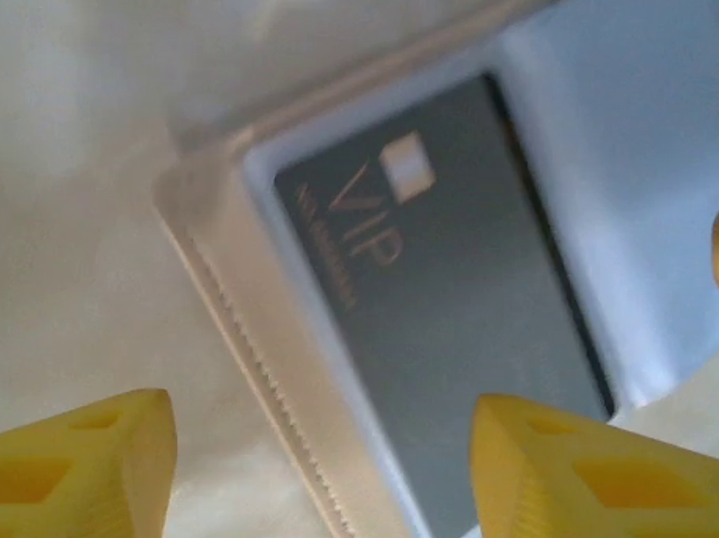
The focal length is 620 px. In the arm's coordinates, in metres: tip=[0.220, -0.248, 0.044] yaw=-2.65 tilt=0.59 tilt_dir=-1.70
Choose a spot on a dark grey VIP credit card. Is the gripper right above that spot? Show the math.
Dark grey VIP credit card: pixel (454, 287)
Going straight down, the gripper lands at: (265, 373)
Error right in the image ≈ 0.038 m
Error up in the image ≈ 0.016 m
Image right, in the arm's axes = (cos(yaw), sin(yaw)) = (cos(-2.65), sin(-2.65)) = (-0.882, -0.472)
Image up, in the arm's axes = (-sin(yaw), cos(yaw)) = (0.472, -0.882)
Move = error right × image right + error up × image up = 0.038 × (-0.882, -0.472) + 0.016 × (0.472, -0.882) = (-0.026, -0.032) m
Goal = tip + move = (0.220, -0.248) + (-0.026, -0.032) = (0.194, -0.280) m
Distance to move = √((-0.026)² + (-0.032)²) = 0.041 m
Lined up (within 0.02 m)? 0.041 ≥ 0.02, so no
